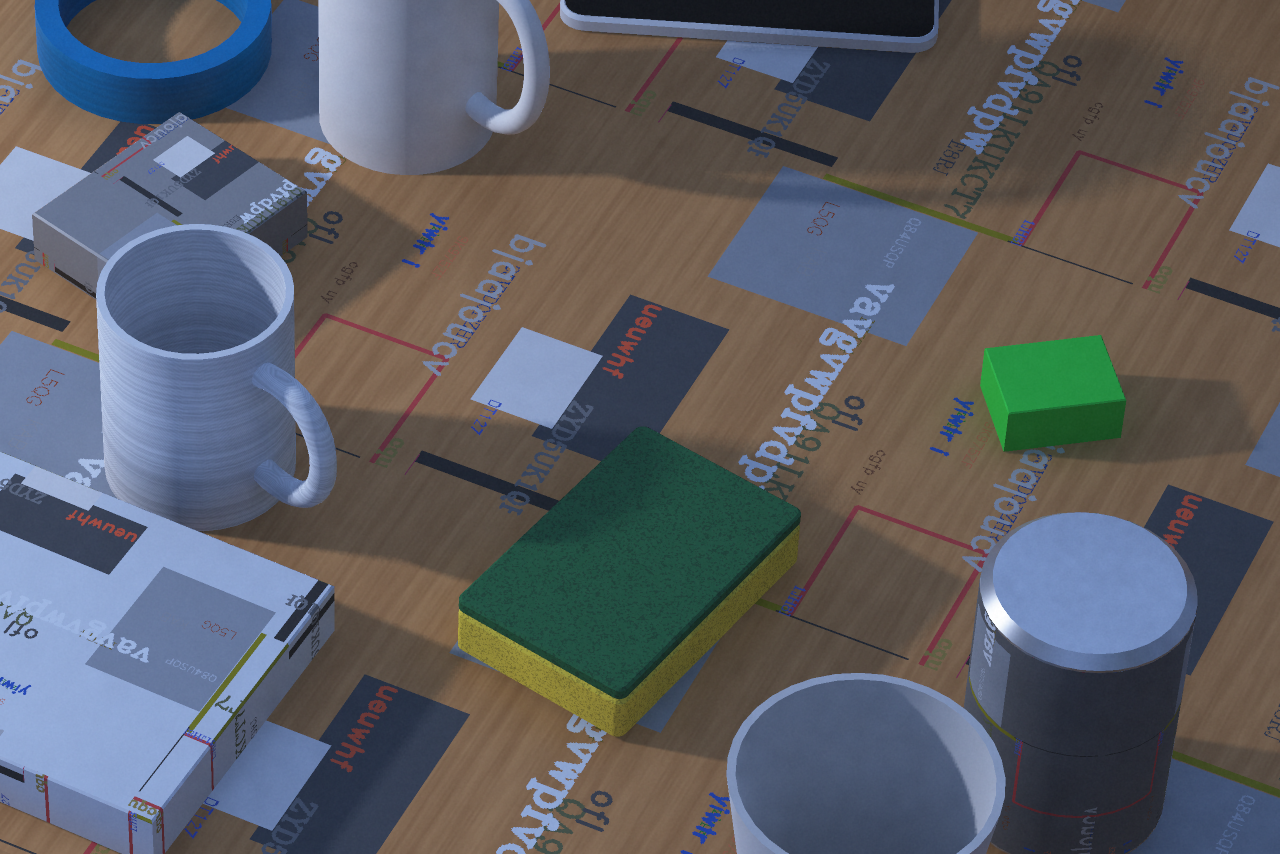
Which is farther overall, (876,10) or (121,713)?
(876,10)

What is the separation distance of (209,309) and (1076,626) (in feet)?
1.224

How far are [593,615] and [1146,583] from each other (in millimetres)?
210

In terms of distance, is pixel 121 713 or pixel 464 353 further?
pixel 464 353

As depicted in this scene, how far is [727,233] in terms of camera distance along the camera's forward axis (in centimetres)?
202.2

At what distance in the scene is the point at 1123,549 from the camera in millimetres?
1756

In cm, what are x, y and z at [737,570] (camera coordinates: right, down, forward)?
(3.5, 5.2, 185.6)

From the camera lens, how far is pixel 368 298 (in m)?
1.988

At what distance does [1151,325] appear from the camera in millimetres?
1995

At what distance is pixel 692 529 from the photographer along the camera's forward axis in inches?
73.62

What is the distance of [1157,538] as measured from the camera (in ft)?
5.774

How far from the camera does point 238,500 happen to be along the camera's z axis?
6.203 feet

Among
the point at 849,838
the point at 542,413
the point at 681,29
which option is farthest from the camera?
the point at 681,29

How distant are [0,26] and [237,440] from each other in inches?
11.90

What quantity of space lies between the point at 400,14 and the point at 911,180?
0.220 metres

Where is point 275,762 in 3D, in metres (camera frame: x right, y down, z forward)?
(-0.129, 0.118, 1.818)

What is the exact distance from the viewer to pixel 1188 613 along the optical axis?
5.703 ft
